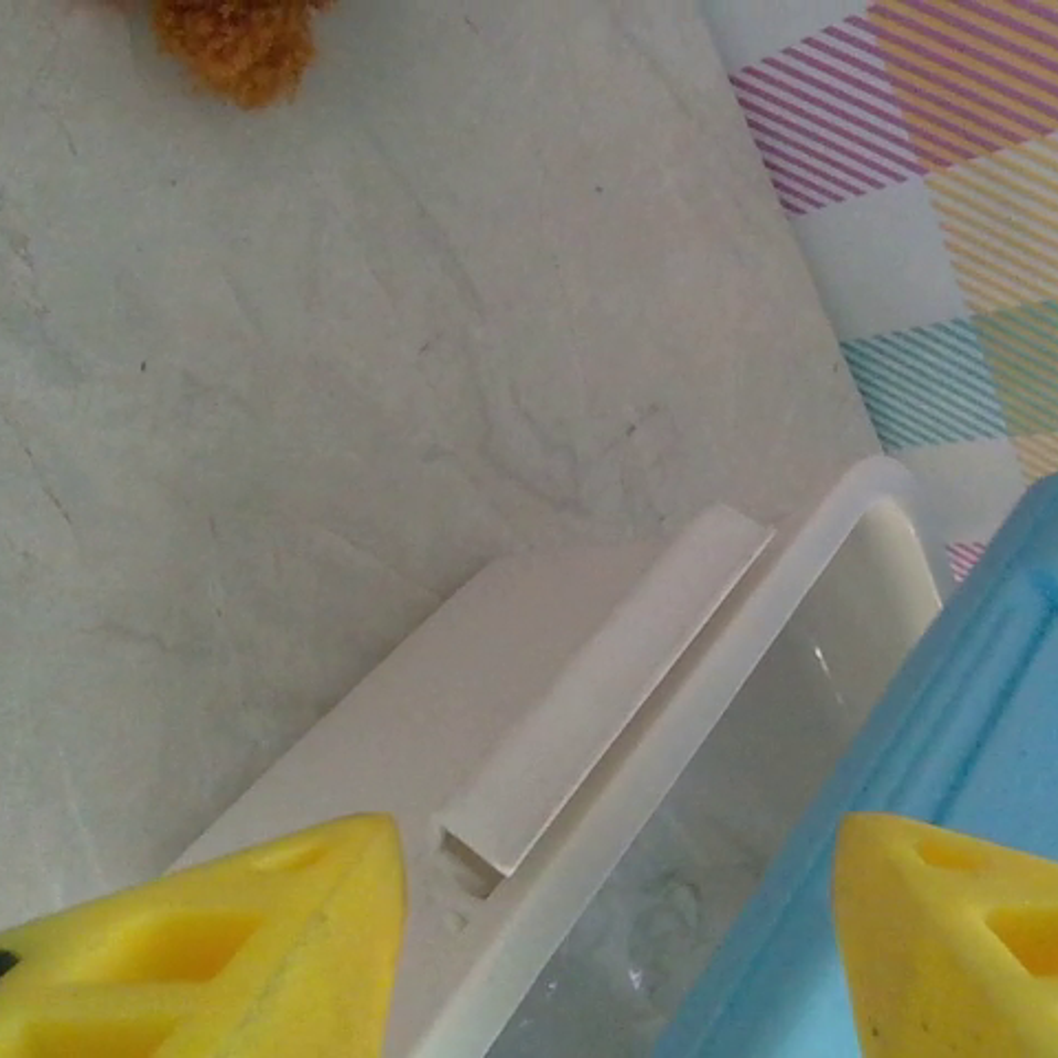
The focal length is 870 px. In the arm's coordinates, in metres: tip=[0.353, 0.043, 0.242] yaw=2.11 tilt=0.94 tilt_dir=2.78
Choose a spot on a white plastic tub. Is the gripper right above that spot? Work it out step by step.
White plastic tub: at (695, 673)
Spot straight below the gripper: (46, 694)
Gap right in the picture ~ 0.072 m
Gap up in the picture ~ 0.012 m
Picture right, in the arm's axes = (cos(yaw), sin(yaw)) = (cos(2.11), sin(2.11)) = (-0.513, 0.858)
Picture up, in the arm's axes = (-sin(yaw), cos(yaw)) = (-0.858, -0.513)
Move = gap right * picture right + gap up * picture up = 0.072 * (-0.513, 0.858) + 0.012 * (-0.858, -0.513) = (-0.047, 0.056) m
Goal = tip + move = (0.353, 0.043) + (-0.047, 0.056) = (0.306, 0.099) m
Distance to move = sqrt((-0.047)**2 + 0.056**2) = 0.073 m
Lined up (within 0.02 m)? 0.073 >= 0.02, so no
